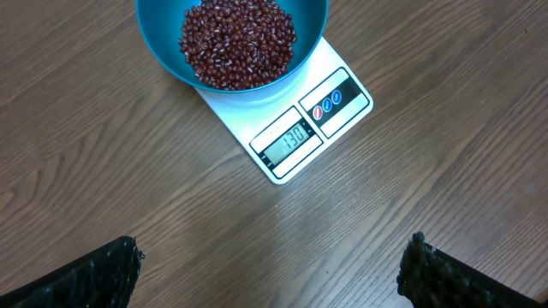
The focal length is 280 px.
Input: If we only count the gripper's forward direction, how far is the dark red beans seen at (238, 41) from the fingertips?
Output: 23.1cm
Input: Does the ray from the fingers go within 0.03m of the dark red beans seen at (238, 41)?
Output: No
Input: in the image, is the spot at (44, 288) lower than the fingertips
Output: Yes
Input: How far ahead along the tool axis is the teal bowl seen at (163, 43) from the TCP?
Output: 21.1cm
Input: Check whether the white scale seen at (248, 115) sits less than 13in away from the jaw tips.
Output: Yes
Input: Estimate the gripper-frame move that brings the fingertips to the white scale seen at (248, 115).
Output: Left: 2.9cm / down: 2.5cm / forward: 22.6cm
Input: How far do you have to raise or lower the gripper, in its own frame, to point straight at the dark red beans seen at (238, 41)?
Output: Up: 5.2cm
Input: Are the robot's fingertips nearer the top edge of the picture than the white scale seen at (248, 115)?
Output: No
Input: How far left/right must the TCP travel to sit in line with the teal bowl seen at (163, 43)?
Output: Left: 10.6cm
